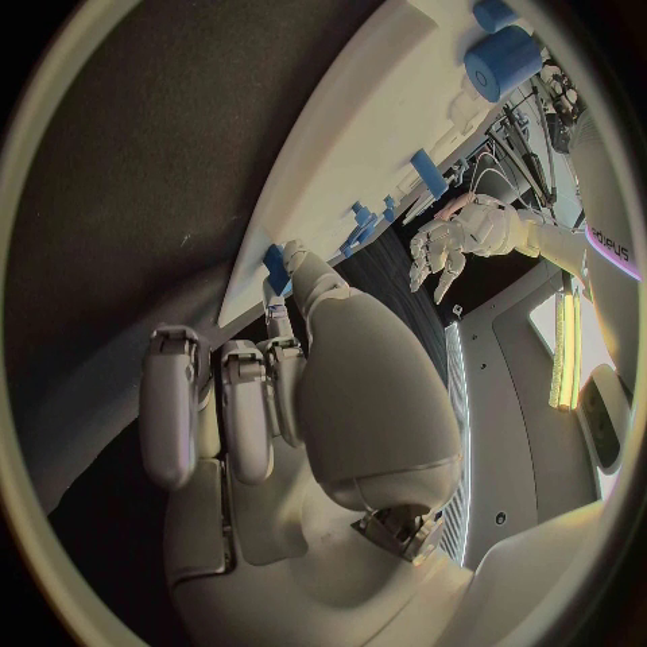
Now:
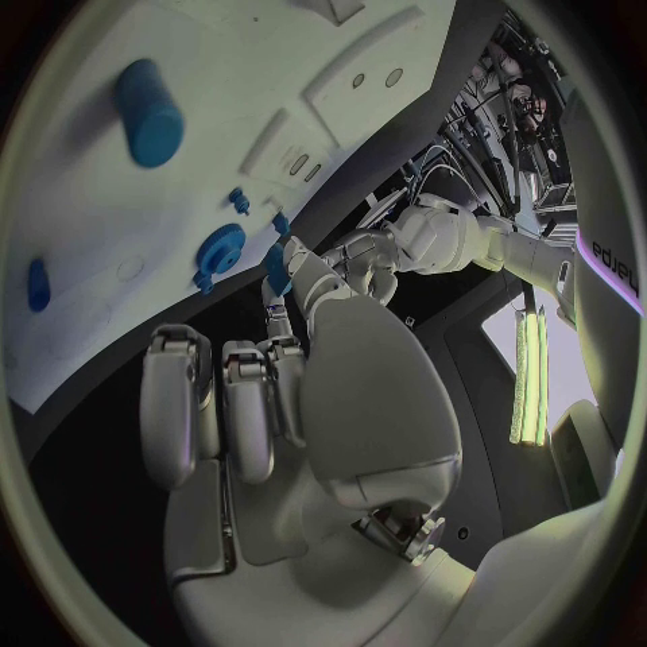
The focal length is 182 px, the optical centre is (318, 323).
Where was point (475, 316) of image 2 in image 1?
[523, 304]
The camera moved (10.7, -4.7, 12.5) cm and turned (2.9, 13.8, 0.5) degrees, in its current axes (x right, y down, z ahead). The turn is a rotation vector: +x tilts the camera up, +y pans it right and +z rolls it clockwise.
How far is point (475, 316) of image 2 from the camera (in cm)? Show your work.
Same point in image 1: (523, 304)
Lens distortion: too large to triangulate
Depth ~ 204.3 cm
